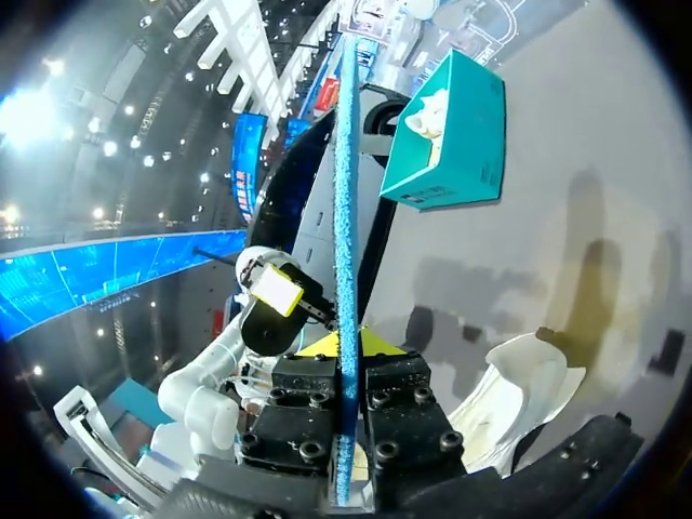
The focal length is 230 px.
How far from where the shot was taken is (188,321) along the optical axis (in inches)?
223.91

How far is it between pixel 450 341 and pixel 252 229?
259.0 cm

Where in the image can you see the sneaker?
(518, 389)

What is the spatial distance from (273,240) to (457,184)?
2506 millimetres

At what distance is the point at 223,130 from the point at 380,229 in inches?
228.73

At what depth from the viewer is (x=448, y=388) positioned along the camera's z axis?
1.076ft

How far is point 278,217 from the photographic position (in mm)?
2587

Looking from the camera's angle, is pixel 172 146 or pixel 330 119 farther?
pixel 172 146

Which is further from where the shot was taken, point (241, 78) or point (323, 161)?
point (241, 78)

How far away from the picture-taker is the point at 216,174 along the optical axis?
5807 millimetres

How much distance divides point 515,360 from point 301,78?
8605mm

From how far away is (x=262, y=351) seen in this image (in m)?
0.237

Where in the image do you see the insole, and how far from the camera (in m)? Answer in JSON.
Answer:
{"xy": [346, 217], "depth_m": 0.077}

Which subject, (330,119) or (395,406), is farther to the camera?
(330,119)

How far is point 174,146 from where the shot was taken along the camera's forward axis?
4.023m

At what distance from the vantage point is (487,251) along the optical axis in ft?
1.152

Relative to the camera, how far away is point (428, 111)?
479 mm

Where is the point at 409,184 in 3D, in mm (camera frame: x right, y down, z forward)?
(123, -137, 461)

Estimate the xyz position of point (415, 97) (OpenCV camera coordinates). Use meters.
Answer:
(0.182, -0.424, 0.524)
